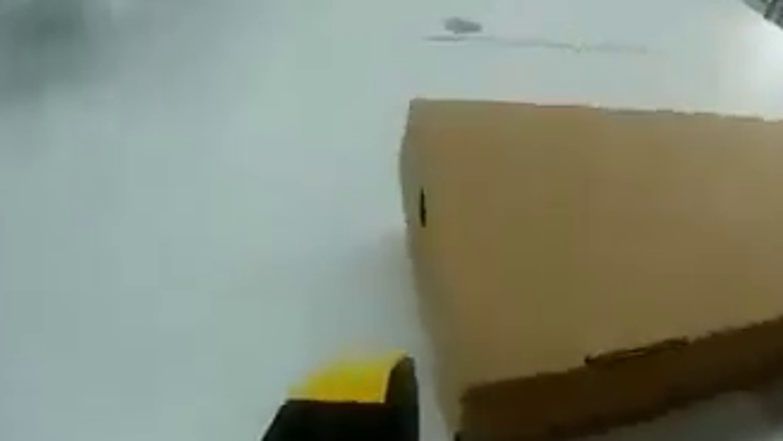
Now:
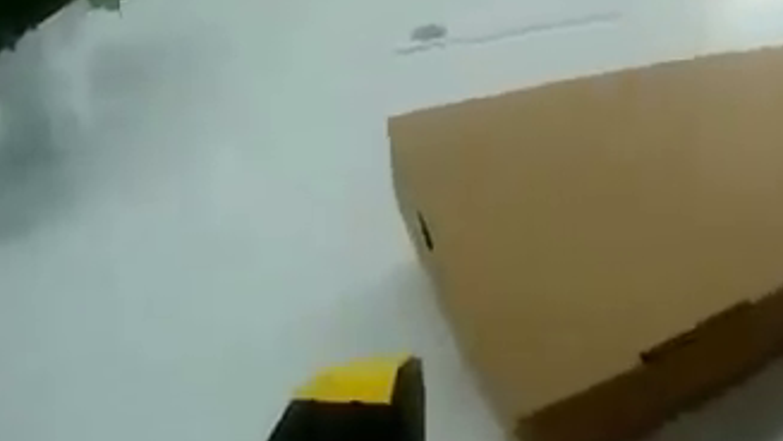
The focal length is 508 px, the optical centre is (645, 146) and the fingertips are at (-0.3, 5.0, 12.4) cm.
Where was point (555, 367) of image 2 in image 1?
[512, 350]
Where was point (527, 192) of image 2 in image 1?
[523, 197]
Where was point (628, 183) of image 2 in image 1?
[613, 211]
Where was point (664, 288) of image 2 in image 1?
[619, 309]
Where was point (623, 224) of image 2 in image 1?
[599, 246]
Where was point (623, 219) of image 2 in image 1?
[600, 242]
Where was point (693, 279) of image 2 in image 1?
[646, 307]
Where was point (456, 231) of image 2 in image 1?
[451, 214]
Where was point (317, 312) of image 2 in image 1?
[301, 257]
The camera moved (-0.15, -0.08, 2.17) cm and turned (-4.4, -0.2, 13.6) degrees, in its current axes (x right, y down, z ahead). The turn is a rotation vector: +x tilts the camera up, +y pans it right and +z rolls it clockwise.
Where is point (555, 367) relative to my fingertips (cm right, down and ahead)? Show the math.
Same point in image 1: (512, 350)
Lens distortion: too large to triangulate
Depth by eye ~ 13.0 cm
Right of the camera ~ -2.5 cm
Down from the camera ~ 6.1 cm
From the fingertips = (right, down, depth) - fingertips = (-2.5, 6.1, 13.0) - (-0.3, 5.0, 12.4) = (-2.2, 1.1, 0.6) cm
Between the fingers? maybe
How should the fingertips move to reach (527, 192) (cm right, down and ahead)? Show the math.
Same point in image 1: (523, 197)
Lens distortion: small
Corrected for the turn = (523, 197) rotated by (4.4, 0.2, -13.6) degrees = (536, 185)
Parallax in x = 536 - 527 = 9 px, too small to triangulate
Depth by eye ~ 18.6 cm
Right of the camera = (x - centre x) * depth / focal length = (527 - 645) * 18.6 / 508 = -4.3 cm
Down from the camera = (y - centre y) * depth / focal length = (192 - 146) * 18.6 / 508 = 1.7 cm
From the fingertips = (right, down, depth) - fingertips = (-4.3, 1.7, 18.6) - (-0.3, 5.0, 12.4) = (-4.0, -3.3, 6.2) cm
Between the fingers? no
